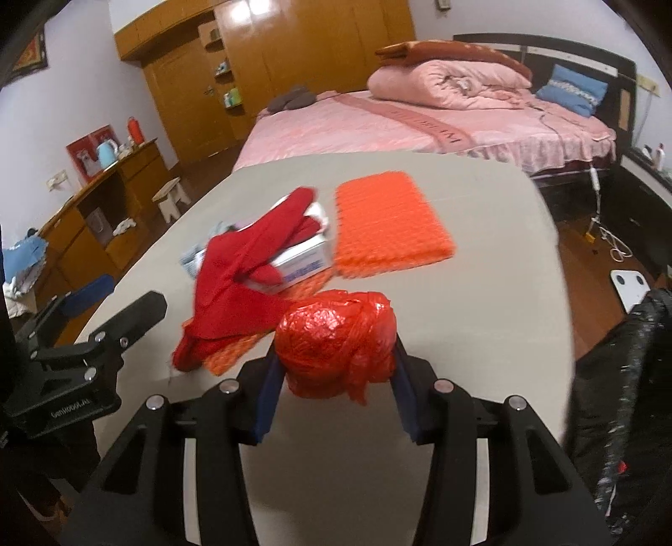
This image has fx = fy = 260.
Operator: so where's the glove relative to the camera? x, y, z please, in cm, axes x right, y down, z forward.
Robot: (-5.9, -0.4, 16.4)
